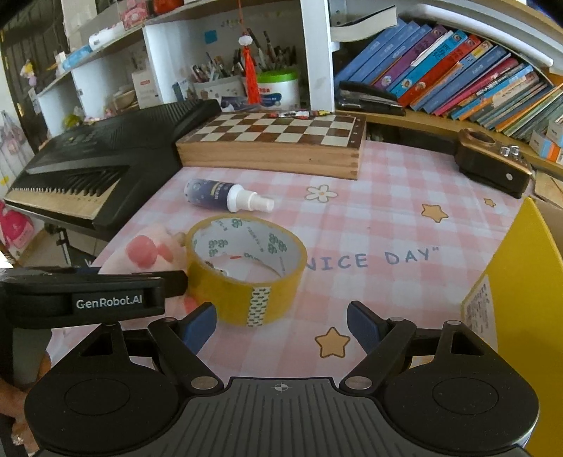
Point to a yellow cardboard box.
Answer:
(528, 299)

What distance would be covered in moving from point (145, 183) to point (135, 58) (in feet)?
2.459

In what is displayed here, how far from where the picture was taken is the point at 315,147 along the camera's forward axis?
31.1cm

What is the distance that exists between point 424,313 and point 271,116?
0.365 m

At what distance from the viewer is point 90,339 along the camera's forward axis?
66 mm

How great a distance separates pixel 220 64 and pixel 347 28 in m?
0.365

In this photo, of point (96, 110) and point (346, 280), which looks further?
point (96, 110)

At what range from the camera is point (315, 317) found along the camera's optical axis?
19.8 cm

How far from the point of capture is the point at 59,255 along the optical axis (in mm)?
1390

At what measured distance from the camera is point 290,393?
0.168 ft

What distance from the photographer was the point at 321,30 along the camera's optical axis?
0.303 meters

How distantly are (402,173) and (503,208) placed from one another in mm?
160

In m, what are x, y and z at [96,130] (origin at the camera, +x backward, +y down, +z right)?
(-0.543, -0.312, -0.514)

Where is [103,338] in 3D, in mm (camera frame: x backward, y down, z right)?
(-69, 32, -60)

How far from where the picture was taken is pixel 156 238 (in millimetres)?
166

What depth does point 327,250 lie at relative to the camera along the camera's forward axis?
0.807 feet

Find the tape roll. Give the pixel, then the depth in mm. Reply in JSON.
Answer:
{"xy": [246, 267], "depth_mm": 240}

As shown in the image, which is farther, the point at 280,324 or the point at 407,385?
the point at 280,324

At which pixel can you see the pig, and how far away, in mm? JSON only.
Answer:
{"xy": [148, 250], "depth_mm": 155}

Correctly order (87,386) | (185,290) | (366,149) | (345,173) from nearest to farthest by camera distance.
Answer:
(87,386), (185,290), (345,173), (366,149)
